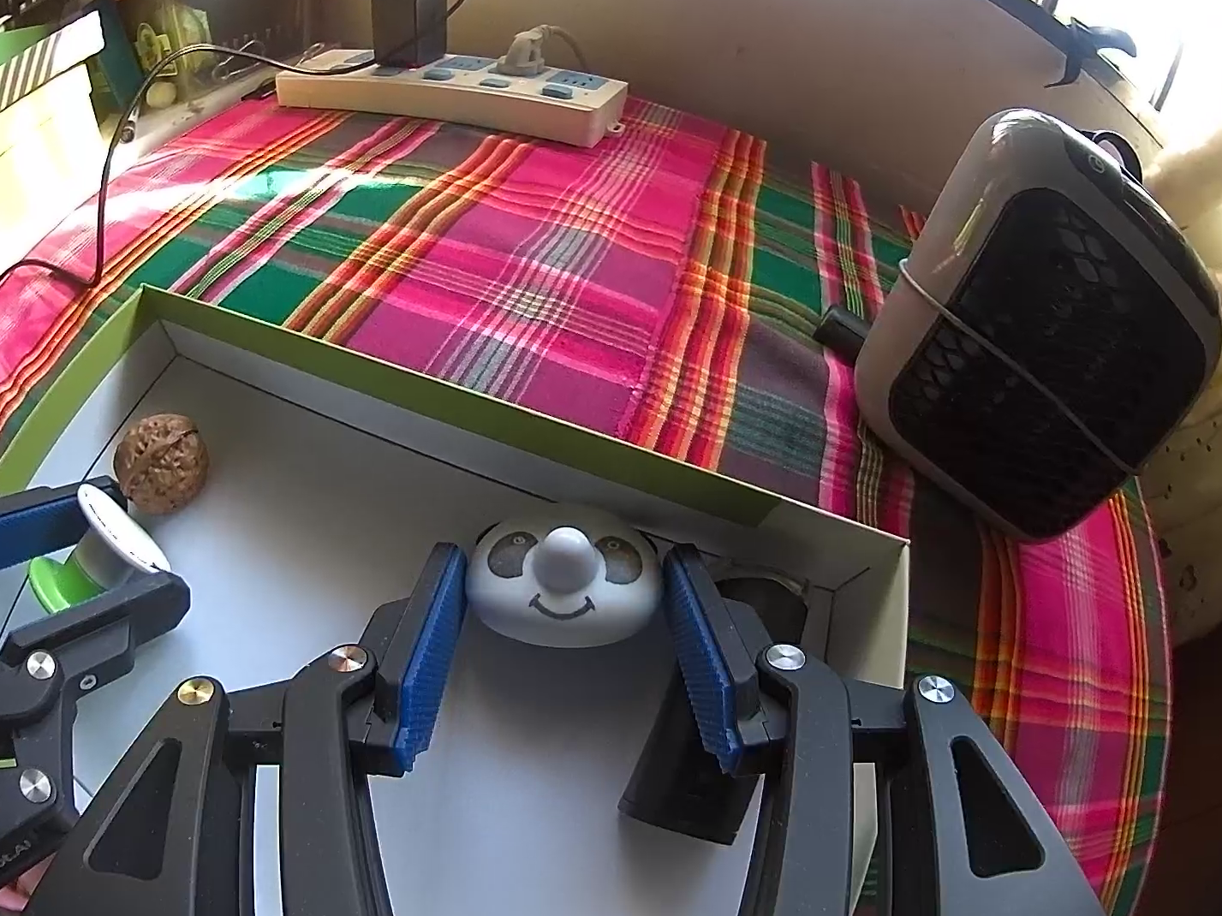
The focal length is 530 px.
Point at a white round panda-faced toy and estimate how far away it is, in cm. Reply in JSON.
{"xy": [561, 574], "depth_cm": 10.5}
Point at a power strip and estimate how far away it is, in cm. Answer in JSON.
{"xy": [570, 107], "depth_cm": 25.7}
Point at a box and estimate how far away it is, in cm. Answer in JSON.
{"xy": [347, 462], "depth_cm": 14.1}
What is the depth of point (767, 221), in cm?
25.2
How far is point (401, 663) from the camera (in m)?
0.077
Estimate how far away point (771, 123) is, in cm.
34.9
